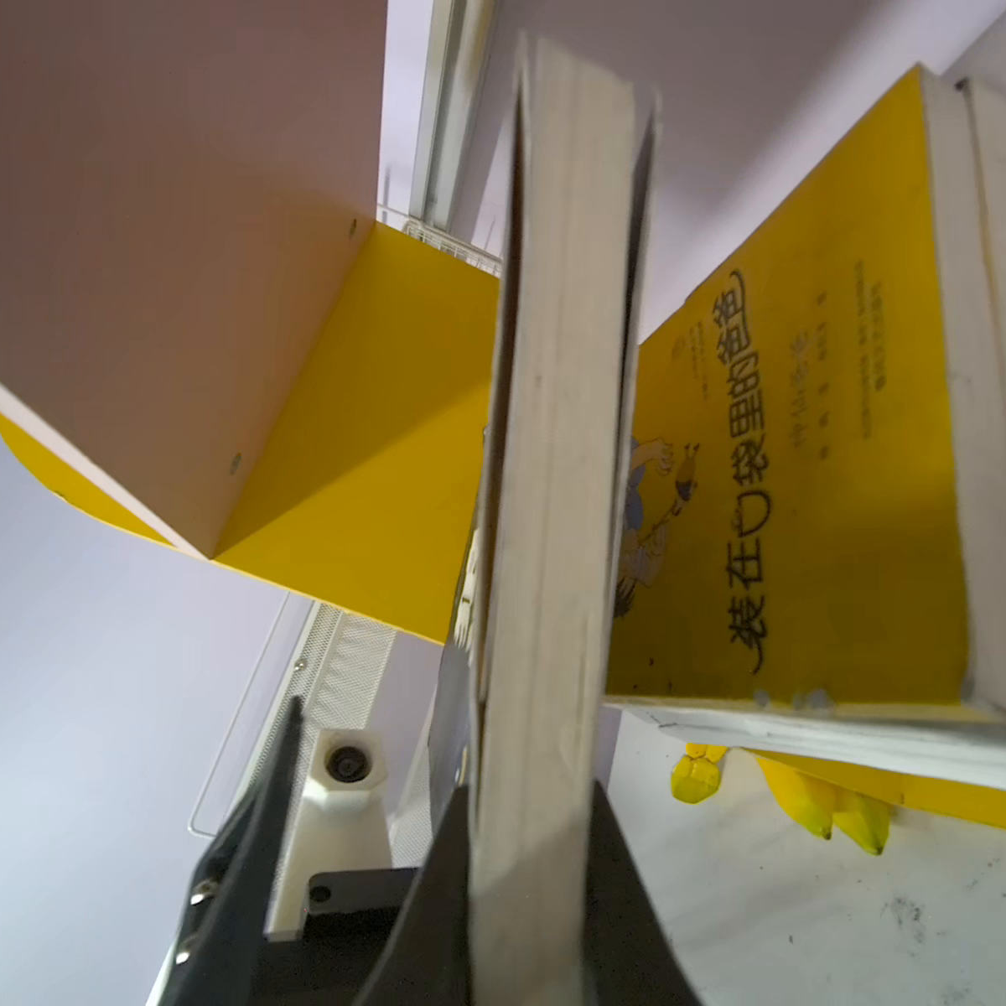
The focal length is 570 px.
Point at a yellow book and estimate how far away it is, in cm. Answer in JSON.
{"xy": [819, 581], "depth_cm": 12.8}
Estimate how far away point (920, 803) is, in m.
0.312
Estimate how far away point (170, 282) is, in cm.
14.4
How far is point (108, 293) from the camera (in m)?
0.122
